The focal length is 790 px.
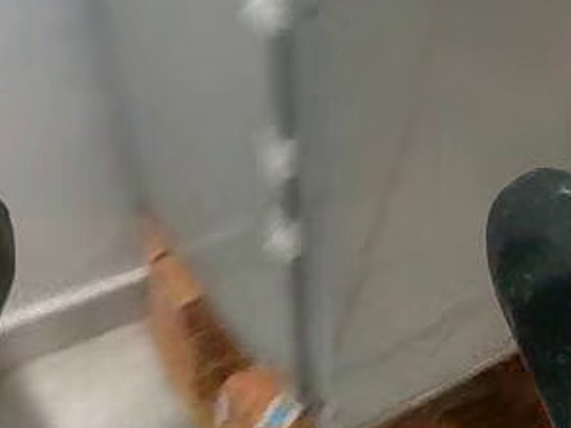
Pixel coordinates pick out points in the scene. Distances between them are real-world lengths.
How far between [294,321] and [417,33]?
0.297 meters

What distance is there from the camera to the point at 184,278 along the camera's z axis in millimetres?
1016

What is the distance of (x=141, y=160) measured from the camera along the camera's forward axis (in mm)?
1018

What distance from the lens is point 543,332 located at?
0.298 feet

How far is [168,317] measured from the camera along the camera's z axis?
107.0 centimetres

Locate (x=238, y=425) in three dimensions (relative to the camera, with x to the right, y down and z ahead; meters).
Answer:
(-0.055, 0.238, 0.888)

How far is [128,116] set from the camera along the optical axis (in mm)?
1010

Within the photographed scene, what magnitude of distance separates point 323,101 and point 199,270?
44.9 cm

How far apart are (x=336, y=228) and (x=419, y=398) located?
28.2 centimetres

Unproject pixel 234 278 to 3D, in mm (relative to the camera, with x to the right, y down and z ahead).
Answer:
(-57, 70, 853)

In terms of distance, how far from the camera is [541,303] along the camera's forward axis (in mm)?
91

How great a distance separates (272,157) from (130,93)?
0.393 metres

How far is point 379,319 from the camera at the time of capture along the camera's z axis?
72.5 centimetres

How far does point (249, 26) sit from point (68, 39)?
0.463 metres

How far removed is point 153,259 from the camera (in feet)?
3.596

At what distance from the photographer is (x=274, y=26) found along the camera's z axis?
547 millimetres

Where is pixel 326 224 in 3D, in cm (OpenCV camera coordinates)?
(3.1, 0.8, 62.6)
